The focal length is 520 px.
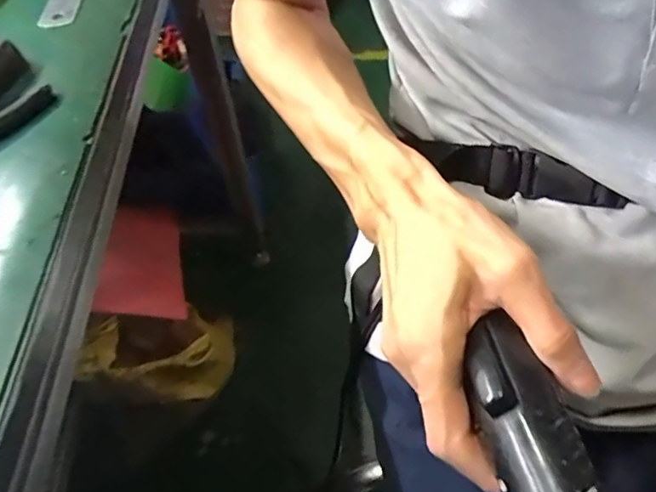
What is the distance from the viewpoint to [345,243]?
3.524 feet

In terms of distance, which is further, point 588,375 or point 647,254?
point 647,254

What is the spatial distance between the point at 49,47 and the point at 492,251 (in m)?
0.342

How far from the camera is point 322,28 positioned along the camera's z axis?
1.235ft

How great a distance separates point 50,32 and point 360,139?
0.264 metres

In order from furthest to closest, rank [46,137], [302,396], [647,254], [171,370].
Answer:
[302,396] > [171,370] > [46,137] > [647,254]

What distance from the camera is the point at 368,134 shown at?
0.283 meters

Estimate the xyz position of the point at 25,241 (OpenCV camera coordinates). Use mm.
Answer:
(-151, -2, 277)

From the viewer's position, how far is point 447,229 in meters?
0.232

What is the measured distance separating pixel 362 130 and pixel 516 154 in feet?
0.310

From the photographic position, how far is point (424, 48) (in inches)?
11.99

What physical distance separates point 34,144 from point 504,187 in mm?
280

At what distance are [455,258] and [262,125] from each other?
3.105 ft

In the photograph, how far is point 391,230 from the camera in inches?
10.10

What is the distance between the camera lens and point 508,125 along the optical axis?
28.8 cm

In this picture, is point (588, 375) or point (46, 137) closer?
point (588, 375)

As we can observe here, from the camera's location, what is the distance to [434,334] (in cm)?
21.1

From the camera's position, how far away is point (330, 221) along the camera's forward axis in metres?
1.073

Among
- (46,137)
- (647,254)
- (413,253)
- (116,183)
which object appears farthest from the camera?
(116,183)

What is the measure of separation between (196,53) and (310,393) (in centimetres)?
62.3

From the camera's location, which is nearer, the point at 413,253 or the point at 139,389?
the point at 413,253

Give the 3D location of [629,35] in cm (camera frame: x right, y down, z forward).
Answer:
(12.7, -8.8, 21.0)

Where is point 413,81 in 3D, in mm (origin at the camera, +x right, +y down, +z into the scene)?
(58, -108, 339)
